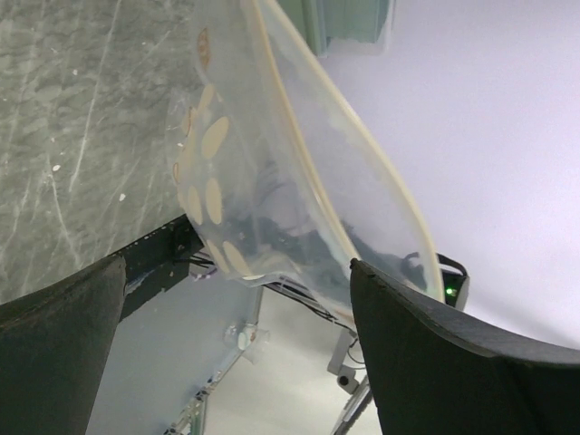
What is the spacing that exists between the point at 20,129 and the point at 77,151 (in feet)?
0.220

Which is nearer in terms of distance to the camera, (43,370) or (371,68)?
(43,370)

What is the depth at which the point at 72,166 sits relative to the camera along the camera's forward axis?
387mm

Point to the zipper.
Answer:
(307,166)

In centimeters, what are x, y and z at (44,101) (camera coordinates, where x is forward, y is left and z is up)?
(33.7, 22.4, 10.6)

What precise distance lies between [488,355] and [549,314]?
0.921 metres

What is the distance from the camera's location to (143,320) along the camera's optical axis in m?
0.597

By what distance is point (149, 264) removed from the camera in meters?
0.564

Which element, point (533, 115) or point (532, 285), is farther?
point (532, 285)

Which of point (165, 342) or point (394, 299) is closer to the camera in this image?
point (394, 299)

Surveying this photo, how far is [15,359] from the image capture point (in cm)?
7.6

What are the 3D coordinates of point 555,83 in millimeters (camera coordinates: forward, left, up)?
(674, -427, 217)

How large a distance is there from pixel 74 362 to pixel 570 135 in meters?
0.810

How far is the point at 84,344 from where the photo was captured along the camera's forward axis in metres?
0.109

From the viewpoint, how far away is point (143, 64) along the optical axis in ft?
1.429

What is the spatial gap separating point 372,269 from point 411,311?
36mm

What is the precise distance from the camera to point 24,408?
0.079m

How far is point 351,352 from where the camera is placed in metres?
0.911
